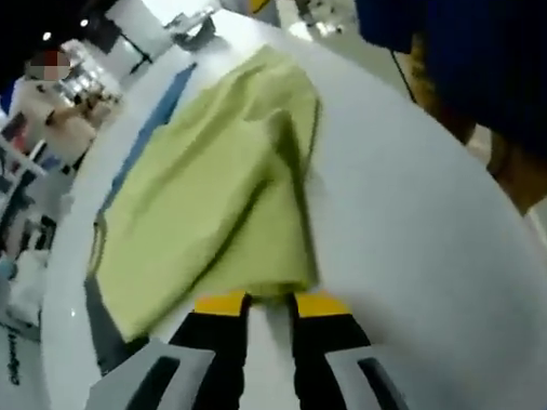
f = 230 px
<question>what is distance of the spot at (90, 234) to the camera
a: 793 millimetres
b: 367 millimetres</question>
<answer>b</answer>
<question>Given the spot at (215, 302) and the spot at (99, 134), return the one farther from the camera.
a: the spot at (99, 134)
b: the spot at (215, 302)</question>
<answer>a</answer>
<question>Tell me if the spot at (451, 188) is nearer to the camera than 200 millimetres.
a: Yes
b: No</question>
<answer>a</answer>
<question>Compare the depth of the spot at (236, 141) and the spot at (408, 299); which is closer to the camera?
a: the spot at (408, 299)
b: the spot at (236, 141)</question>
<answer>a</answer>
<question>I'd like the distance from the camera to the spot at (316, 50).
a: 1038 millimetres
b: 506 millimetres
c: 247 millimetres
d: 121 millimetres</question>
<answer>c</answer>
